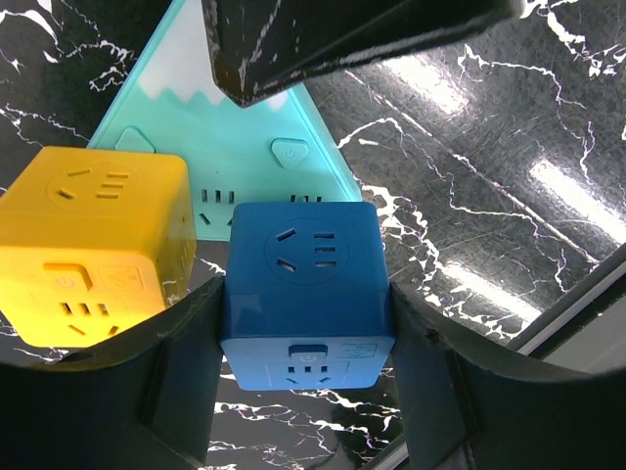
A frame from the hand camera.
From which side of the photo should a sideways-moving cover start so that the blue cube at (309, 325) stays visible longer than the yellow cube at (99, 232), left or right?
=> left
Once the picture is rotated 180 degrees, which would have the larger top-origin y pixel value, the yellow cube at (99, 232) or the blue cube at (309, 325)?
=> the yellow cube
If things can only be pushed leftward in the camera's view, which of the blue cube at (309, 325) or the yellow cube at (99, 232) should be pushed to widen the gap between them?
=> the yellow cube
